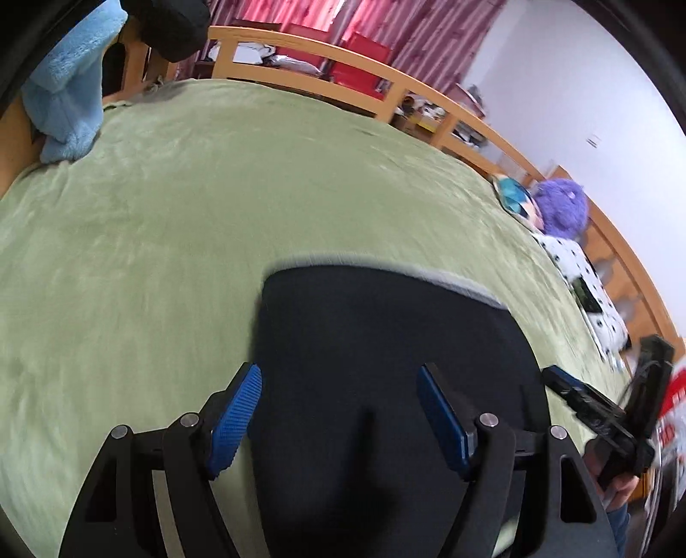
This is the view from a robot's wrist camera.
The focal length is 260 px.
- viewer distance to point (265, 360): 15.8 centimetres
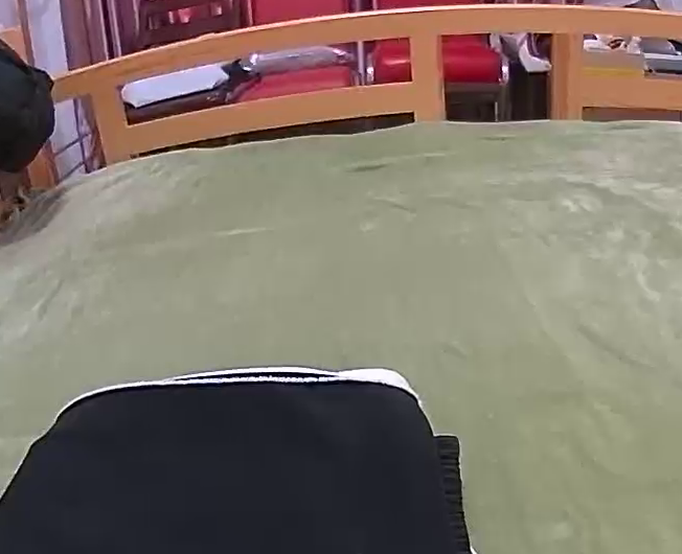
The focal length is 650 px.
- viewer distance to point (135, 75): 123.7 centimetres
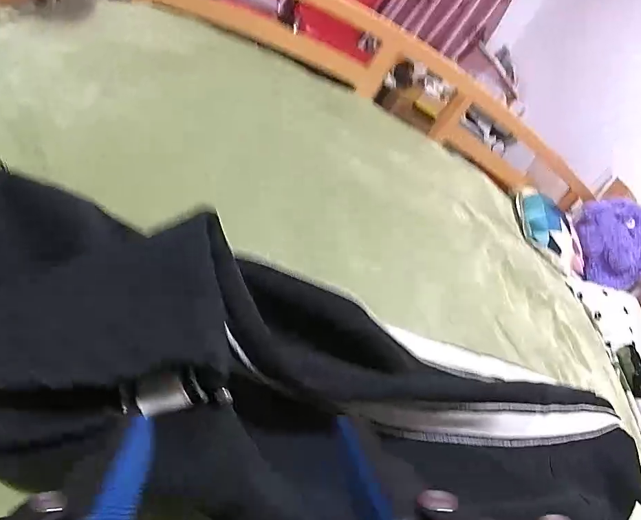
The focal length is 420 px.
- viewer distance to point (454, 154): 128.5 centimetres
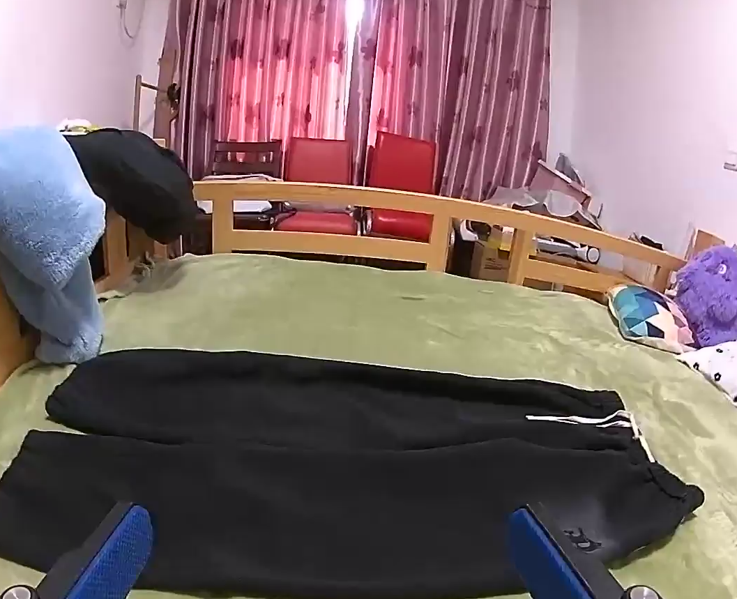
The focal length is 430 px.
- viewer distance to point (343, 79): 231.1 centimetres
